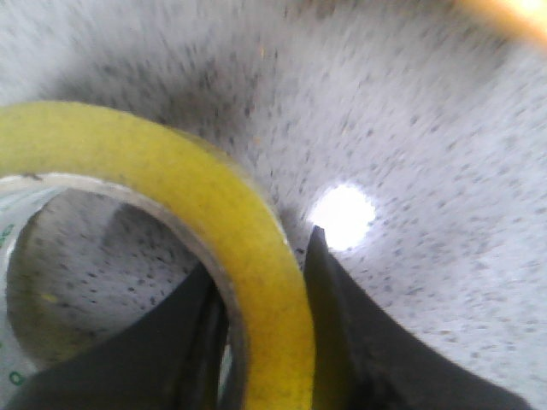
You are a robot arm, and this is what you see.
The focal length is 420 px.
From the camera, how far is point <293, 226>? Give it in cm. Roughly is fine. 16cm
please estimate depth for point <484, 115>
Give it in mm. 156mm
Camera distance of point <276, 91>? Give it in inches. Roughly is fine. 6in
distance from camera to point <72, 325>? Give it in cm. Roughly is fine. 15cm
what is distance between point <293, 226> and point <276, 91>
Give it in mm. 50mm
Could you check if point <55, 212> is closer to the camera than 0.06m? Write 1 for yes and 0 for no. 0
